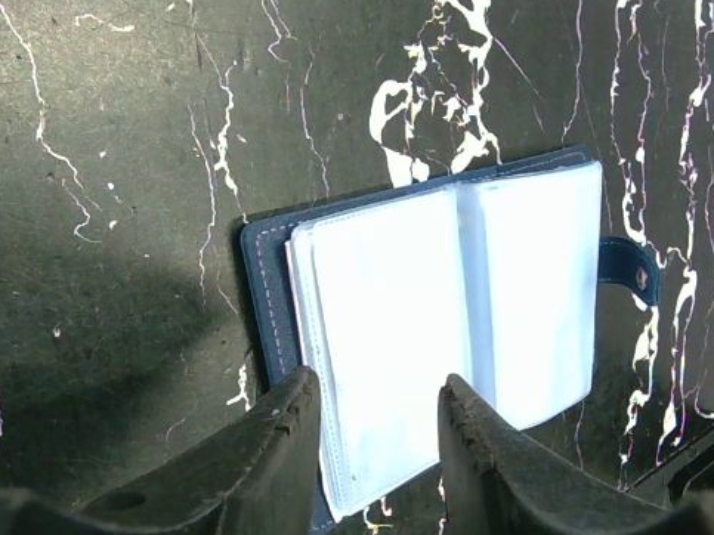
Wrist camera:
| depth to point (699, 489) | 37 centimeters |
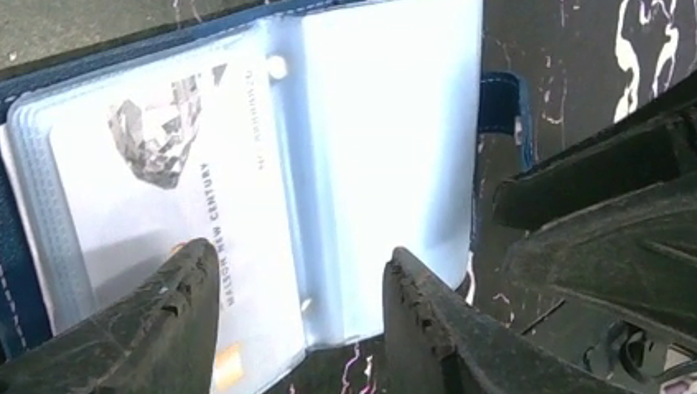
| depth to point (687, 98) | 21 centimeters |
